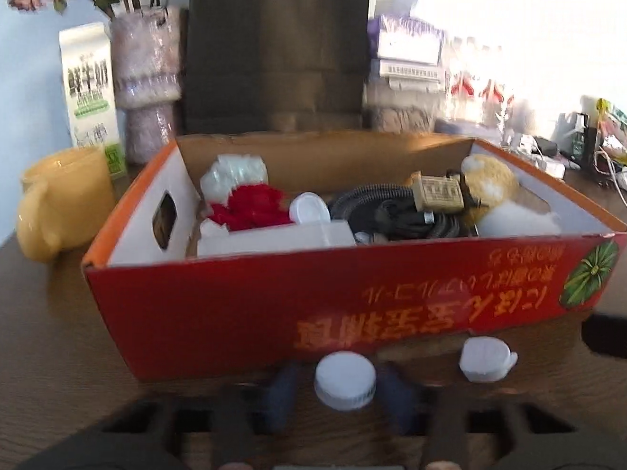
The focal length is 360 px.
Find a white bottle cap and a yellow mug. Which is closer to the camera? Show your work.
White bottle cap: pixel (345, 381), depth ≈ 15.8 cm
Yellow mug: pixel (58, 202), depth ≈ 22.8 cm
Depths: 15.8 < 22.8
Closer to the camera: white bottle cap
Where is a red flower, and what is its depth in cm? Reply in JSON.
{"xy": [248, 207], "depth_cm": 21.5}
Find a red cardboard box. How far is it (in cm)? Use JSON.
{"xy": [437, 306], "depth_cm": 17.3}
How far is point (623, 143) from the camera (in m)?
0.654
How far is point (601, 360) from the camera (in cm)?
18.6
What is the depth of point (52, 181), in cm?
21.7
